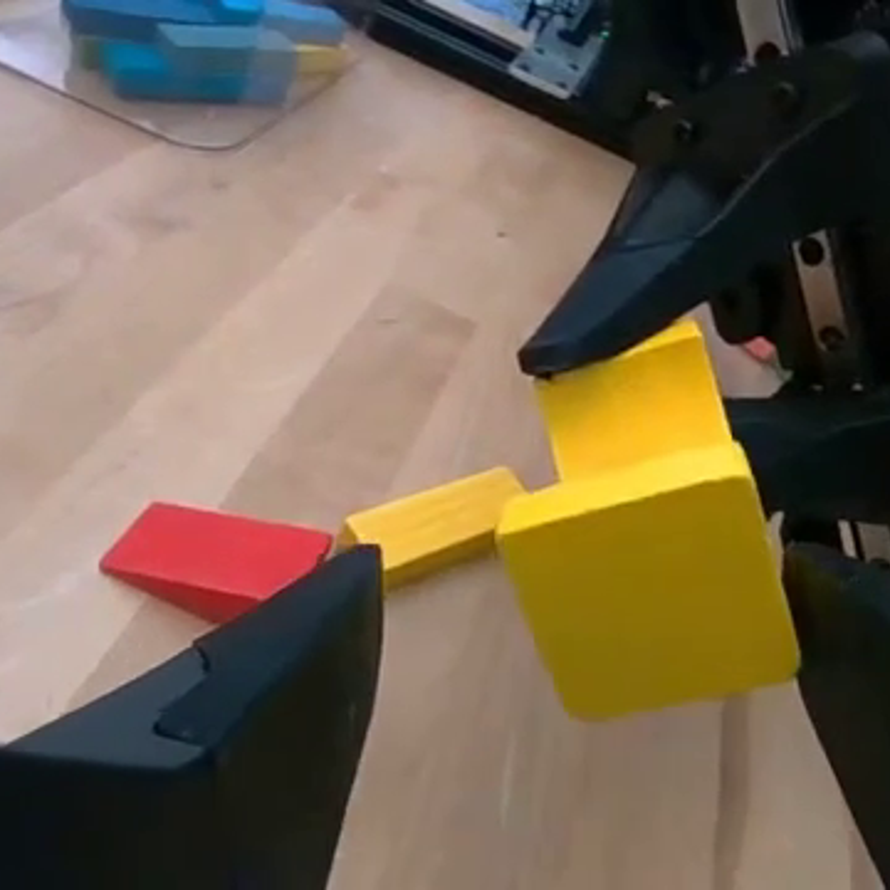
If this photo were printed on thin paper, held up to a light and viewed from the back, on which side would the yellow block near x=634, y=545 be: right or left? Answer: left
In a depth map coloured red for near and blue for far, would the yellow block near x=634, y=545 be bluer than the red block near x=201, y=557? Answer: no
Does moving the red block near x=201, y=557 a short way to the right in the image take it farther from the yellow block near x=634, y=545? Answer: no
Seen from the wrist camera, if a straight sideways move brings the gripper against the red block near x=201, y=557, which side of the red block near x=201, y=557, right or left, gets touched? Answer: right
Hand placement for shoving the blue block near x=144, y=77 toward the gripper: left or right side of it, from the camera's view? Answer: left
